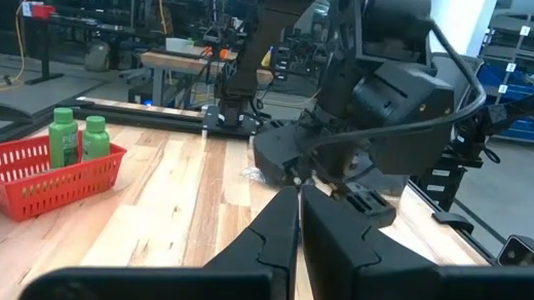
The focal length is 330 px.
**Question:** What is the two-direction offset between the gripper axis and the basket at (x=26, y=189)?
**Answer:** left: 28.3 cm, then down: 11.8 cm

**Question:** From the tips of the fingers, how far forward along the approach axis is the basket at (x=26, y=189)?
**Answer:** 22.7 cm

